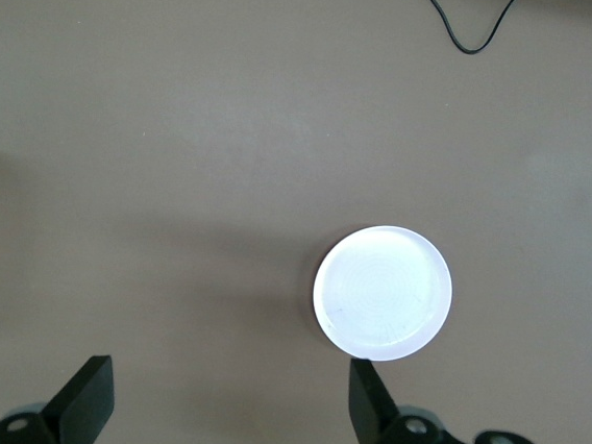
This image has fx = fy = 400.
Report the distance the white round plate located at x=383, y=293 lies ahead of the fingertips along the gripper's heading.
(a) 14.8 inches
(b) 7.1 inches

(a)

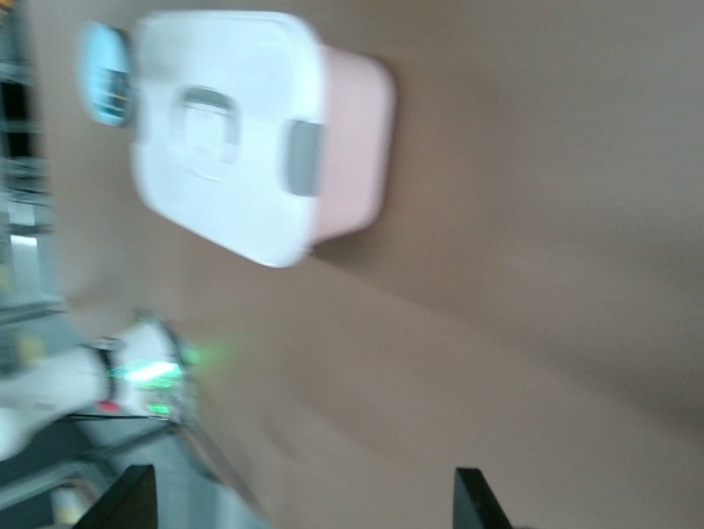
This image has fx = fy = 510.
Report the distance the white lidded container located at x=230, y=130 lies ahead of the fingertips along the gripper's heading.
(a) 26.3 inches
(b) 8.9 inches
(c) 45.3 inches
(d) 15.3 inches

(d)

